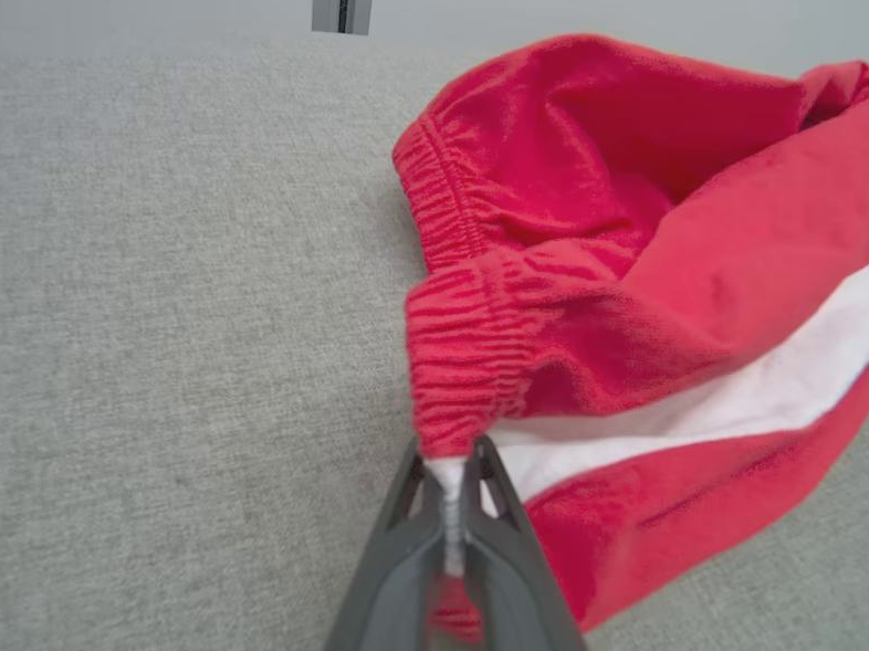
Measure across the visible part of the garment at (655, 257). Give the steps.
Actual size ≈ 15.5 cm
Edges: (532, 45), (797, 501)
Size in the image = √((797 − 532)² + (501 − 45)²) = 527 px
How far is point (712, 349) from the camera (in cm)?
10.7
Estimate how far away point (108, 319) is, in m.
0.140
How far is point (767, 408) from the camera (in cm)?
14.6
